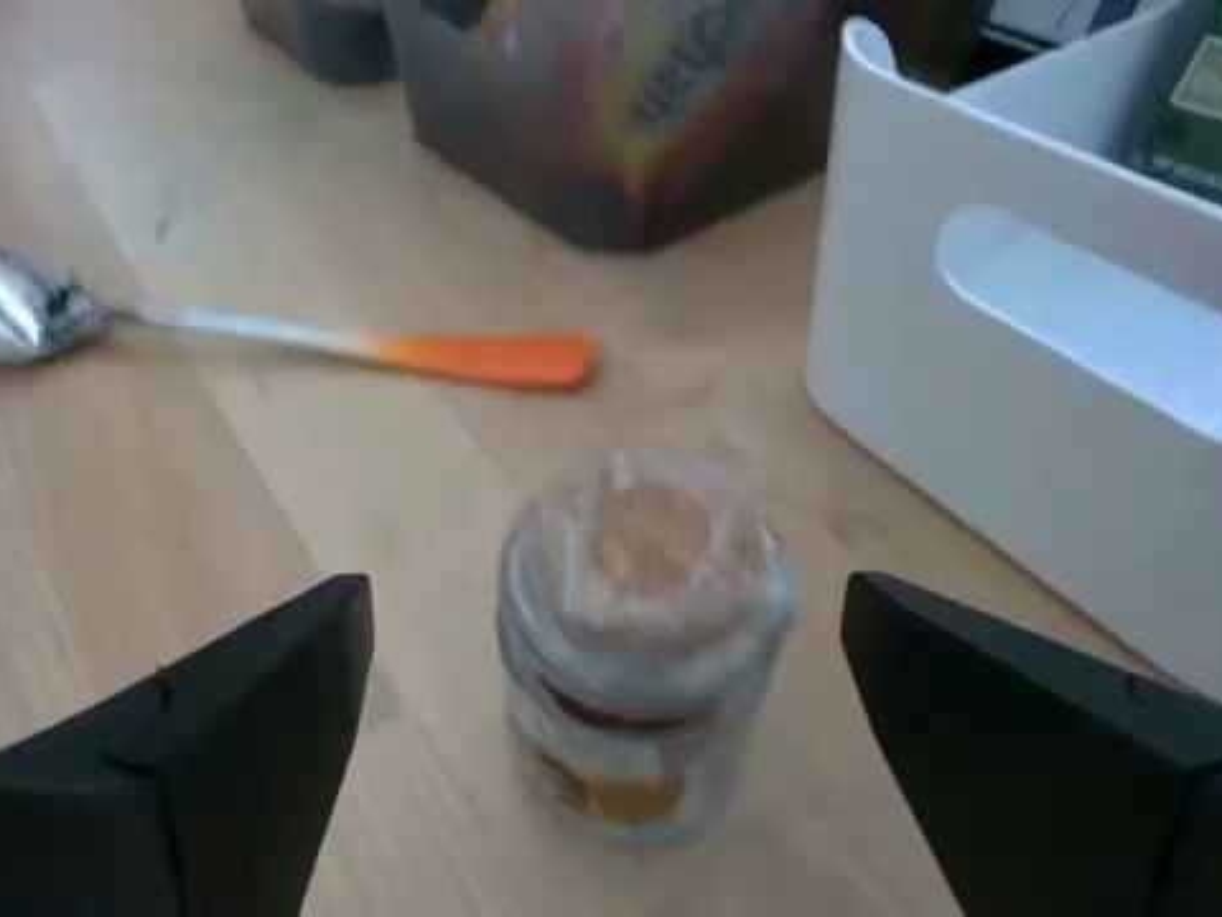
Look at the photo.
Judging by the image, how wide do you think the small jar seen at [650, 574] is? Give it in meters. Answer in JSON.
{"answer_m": 0.035}
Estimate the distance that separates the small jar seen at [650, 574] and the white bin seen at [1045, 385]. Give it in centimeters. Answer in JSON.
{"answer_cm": 8.4}
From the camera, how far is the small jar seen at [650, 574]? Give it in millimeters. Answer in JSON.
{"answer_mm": 101}
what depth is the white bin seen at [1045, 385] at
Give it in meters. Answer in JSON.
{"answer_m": 0.136}
